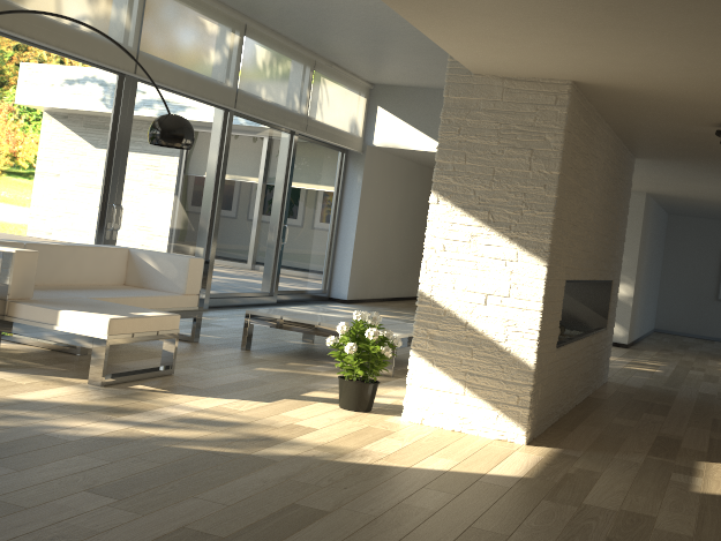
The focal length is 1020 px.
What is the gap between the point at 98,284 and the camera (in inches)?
294

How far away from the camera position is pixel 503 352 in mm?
5547

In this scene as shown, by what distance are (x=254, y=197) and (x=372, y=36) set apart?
2.28m

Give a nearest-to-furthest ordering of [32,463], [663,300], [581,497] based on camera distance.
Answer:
[32,463] → [581,497] → [663,300]

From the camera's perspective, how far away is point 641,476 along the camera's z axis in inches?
201

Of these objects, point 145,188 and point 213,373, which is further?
point 145,188

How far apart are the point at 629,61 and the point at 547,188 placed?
3.08ft

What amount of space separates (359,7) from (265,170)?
289 cm

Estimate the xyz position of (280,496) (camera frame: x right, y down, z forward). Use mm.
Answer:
(-295, 832, 3830)

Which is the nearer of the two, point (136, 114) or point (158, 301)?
point (158, 301)

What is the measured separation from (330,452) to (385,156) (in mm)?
10432

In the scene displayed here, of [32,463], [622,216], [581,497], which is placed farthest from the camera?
[622,216]

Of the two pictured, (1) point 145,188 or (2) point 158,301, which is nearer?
(2) point 158,301

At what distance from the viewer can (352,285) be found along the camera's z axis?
560 inches

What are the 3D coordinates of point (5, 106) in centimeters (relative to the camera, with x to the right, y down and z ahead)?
(-257, -118, 727)

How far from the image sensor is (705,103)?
18.4 feet

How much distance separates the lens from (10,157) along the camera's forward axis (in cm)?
742

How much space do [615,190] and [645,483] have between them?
3390 millimetres

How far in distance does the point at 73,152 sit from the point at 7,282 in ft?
8.60

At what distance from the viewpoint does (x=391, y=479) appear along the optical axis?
4338mm

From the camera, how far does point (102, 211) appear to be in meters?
8.59

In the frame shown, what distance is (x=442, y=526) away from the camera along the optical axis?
147 inches

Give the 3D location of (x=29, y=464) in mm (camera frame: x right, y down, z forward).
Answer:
(-1221, 713, 3792)
